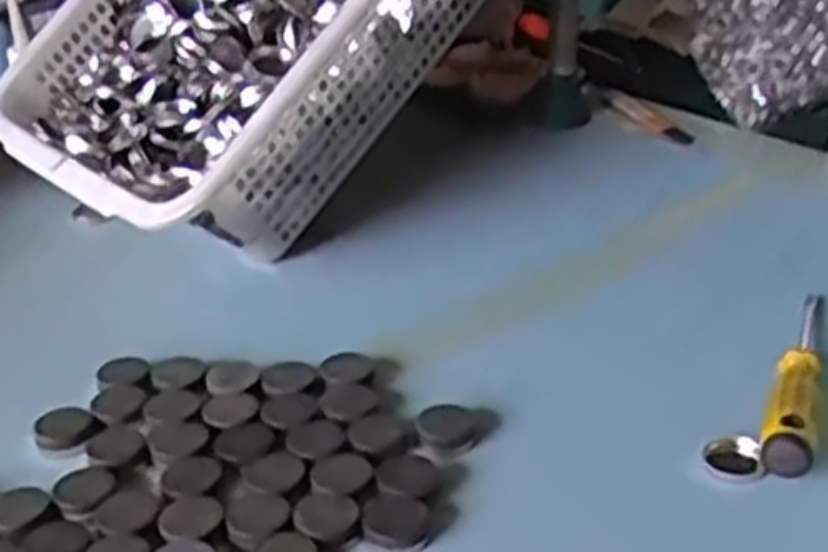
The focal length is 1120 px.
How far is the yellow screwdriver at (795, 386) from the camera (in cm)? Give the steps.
Edge pixels: (809, 296), (799, 478)
Physical span across the line of sight: about 10.6 cm
Apparent span = sqrt((809 - 799)^2 + (478 - 296)^2) = 182 px
Depth = focal length * physical span / apparent span = 1120 * 10.6 / 182 = 65.2 cm
